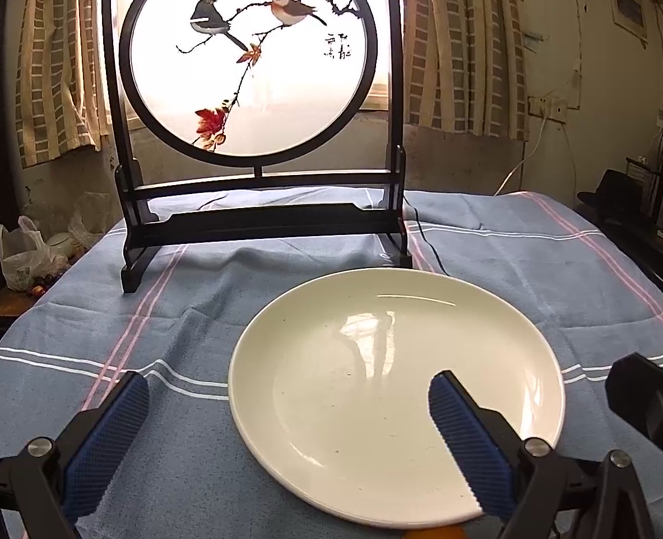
<question>Tell me which of point (128, 294) and point (380, 504) is more distant from the lens. Reply in plain English.</question>
<answer>Between point (380, 504) and point (128, 294), the one that lies farther from the camera is point (128, 294).</answer>
<question>Which object, point (43, 73) or point (489, 445), has more distance to the camera? Reply in plain English.</question>
<answer>Looking at point (43, 73) and point (489, 445), the one further back is point (43, 73).</answer>
<question>Checking: how far is point (234, 455) from my camera right now? (Unit: cm) Reply in plain English.</question>
<answer>The scene depth at point (234, 455) is 20.0 cm.</answer>
<question>Tell me the distance from the viewpoint to point (578, 356). (Unit: cm) Reply in plain English.</question>
<answer>Point (578, 356) sits 27.8 cm from the camera.</answer>
<question>How far away does point (166, 353) sit from the point where this was shot? (Unit: cm) Reply in plain English.</question>
<answer>Seen from the camera, point (166, 353) lies at a depth of 25.8 cm.</answer>
<question>how far apart point (578, 356) and point (234, 455)
(Unit: cm) Reply in plain English.</question>
<answer>The vector from point (578, 356) to point (234, 455) has a length of 33.0 cm.</answer>
